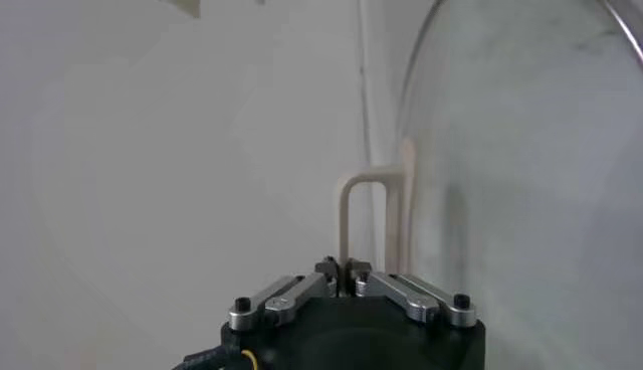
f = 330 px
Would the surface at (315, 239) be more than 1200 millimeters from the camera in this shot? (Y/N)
N

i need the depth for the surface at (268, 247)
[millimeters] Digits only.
604

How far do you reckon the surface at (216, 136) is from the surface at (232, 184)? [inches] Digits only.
3.4

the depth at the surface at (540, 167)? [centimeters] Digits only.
14.0

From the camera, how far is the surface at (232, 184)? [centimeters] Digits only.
57.9

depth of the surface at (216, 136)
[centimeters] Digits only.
56.2

